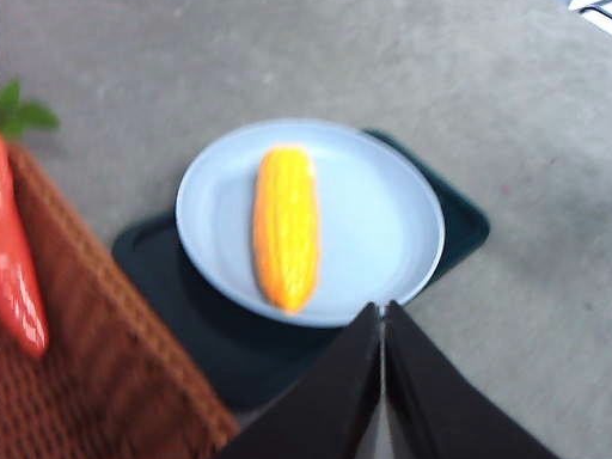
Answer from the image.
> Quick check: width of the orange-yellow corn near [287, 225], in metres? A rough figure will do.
Just about 0.05 metres.
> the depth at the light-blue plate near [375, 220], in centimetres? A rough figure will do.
I'd estimate 45 centimetres.
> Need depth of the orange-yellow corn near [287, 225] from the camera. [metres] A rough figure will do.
It's 0.38 metres away.
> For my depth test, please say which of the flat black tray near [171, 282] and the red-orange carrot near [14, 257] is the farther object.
The flat black tray, I'd say.
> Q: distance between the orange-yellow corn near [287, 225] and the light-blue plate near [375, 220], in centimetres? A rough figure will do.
The distance is about 10 centimetres.
